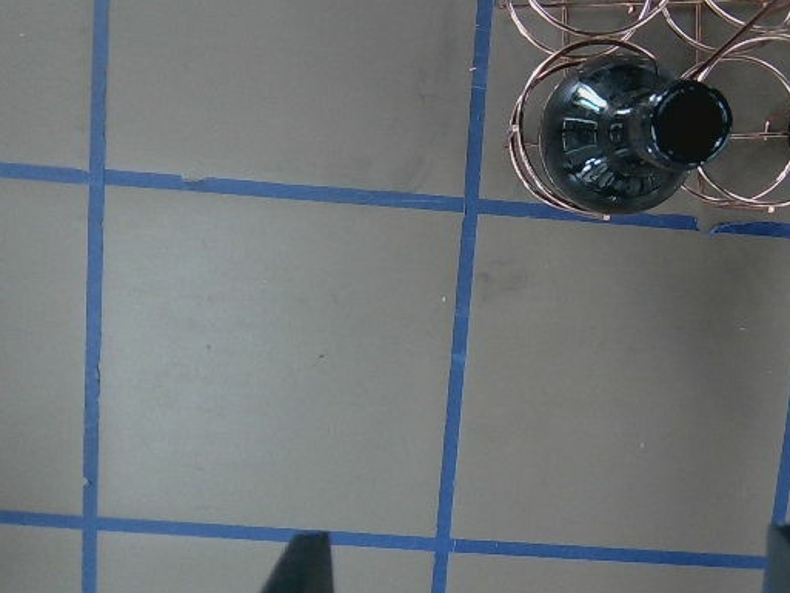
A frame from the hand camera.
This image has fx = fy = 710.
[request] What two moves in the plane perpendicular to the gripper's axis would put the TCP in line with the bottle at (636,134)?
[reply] right 3.6 centimeters; up 10.0 centimeters
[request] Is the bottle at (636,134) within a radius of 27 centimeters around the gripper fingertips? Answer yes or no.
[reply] yes
